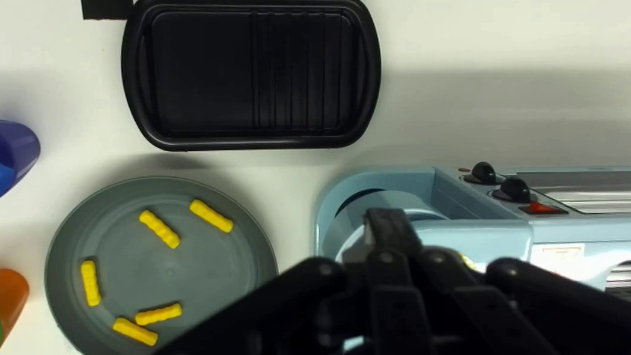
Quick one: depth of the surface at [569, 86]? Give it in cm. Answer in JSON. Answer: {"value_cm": 51.1}
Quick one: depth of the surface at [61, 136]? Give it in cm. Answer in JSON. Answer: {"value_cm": 46.5}
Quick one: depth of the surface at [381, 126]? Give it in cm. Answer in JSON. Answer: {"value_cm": 49.8}
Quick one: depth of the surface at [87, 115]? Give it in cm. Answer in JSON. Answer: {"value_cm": 46.2}
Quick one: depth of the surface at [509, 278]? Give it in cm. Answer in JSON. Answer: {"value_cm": 11.7}
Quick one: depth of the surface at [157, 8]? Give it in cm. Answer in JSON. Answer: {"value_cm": 43.0}
